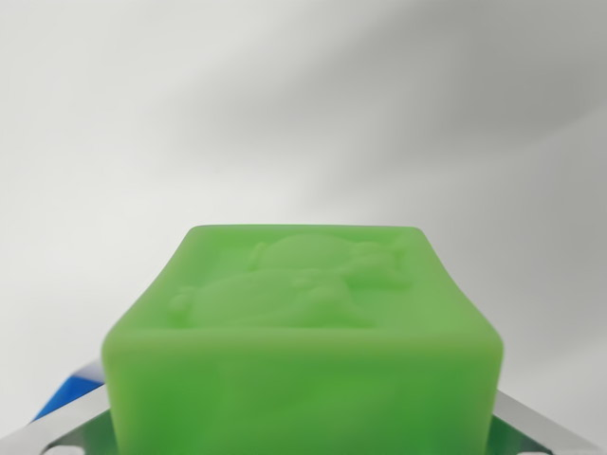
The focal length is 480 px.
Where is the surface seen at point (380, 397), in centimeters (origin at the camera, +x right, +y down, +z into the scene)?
(1.1, 2.6, 7.3)

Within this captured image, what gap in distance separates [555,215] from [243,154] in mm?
171

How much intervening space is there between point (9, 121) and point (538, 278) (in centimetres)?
29.6

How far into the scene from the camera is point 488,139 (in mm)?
250

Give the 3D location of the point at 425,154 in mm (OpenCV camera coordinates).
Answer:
(60, -39, 252)

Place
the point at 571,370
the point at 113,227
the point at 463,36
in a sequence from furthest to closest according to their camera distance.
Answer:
the point at 571,370 → the point at 113,227 → the point at 463,36

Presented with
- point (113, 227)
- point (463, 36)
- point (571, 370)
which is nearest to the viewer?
point (463, 36)

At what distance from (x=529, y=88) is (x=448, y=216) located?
0.075 meters

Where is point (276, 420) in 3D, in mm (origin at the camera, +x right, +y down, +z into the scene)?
(-5, 29, 73)

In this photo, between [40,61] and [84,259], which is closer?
[40,61]

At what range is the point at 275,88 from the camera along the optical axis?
9.59 inches

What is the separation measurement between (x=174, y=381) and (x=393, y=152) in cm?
20.2

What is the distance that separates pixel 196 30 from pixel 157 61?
25 mm

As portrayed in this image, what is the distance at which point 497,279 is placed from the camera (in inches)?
10.71

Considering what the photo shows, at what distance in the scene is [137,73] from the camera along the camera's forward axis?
0.795 feet

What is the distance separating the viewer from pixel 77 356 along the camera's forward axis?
0.946 feet

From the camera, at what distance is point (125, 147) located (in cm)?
25.3

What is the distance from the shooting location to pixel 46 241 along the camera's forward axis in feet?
0.879

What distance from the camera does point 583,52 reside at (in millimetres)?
237

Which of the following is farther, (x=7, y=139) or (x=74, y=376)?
(x=74, y=376)

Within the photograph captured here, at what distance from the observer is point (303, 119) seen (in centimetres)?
24.8

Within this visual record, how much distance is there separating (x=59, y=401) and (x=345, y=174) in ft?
0.688

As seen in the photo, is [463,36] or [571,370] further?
[571,370]
